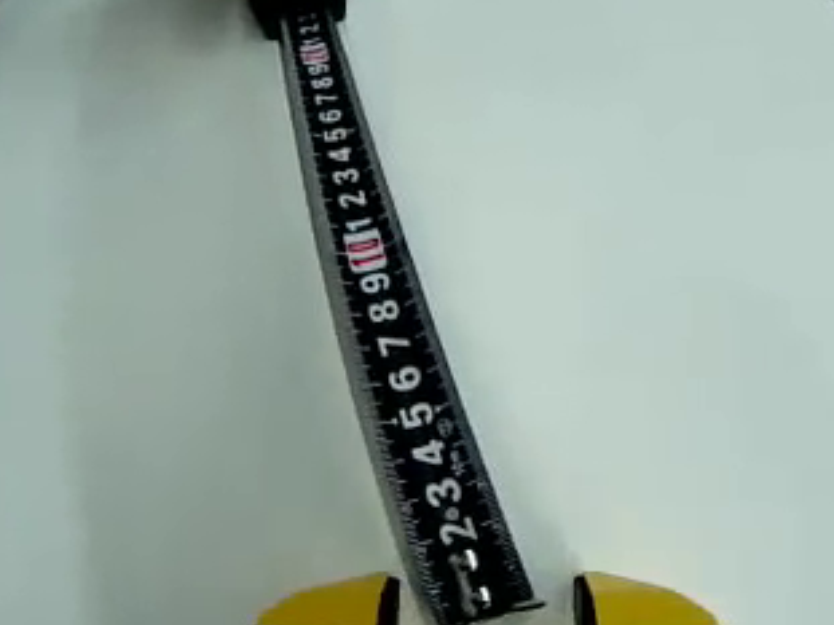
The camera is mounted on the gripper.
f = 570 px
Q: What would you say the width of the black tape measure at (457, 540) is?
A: 2.5 cm
